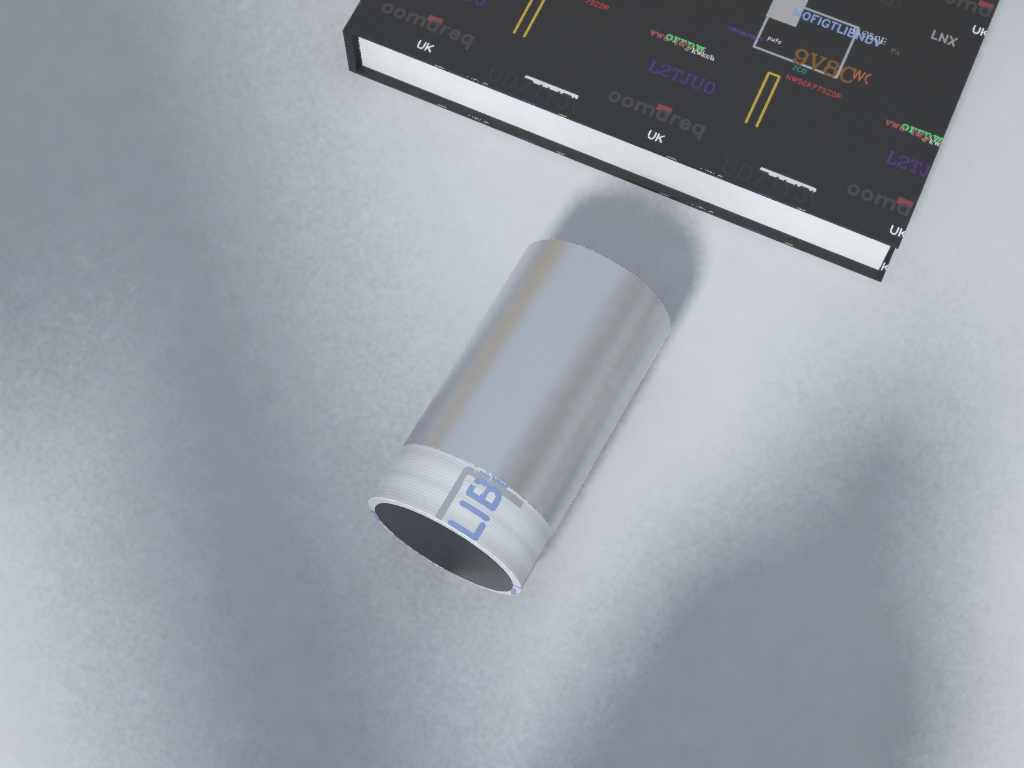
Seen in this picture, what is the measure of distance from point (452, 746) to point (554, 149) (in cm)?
13.0

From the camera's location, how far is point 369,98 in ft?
1.14

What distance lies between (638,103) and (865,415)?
80 millimetres

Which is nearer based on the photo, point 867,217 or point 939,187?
point 867,217

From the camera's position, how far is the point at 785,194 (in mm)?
319

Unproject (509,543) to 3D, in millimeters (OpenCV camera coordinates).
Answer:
(0, 29, 279)

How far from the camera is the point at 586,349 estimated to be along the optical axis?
28.9 centimetres

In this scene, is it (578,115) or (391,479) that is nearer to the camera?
(391,479)

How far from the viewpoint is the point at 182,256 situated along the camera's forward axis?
33.1 centimetres

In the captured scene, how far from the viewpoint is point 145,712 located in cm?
29.5

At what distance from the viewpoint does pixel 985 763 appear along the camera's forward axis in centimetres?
29.2

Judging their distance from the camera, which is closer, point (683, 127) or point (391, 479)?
point (391, 479)

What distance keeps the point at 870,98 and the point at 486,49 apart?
8.2 cm

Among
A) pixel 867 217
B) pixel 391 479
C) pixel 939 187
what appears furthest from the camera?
pixel 939 187

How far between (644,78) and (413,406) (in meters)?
0.09

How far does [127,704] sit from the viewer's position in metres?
0.29

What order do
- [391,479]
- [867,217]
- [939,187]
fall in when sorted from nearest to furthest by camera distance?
1. [391,479]
2. [867,217]
3. [939,187]

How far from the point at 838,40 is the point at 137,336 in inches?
6.34

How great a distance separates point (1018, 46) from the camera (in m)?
0.35

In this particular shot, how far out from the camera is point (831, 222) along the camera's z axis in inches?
12.49

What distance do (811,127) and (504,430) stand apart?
0.325 ft

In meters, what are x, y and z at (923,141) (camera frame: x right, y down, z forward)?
(0.086, -0.050, 0.324)

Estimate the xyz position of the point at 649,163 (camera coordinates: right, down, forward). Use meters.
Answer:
(0.029, -0.047, 0.332)
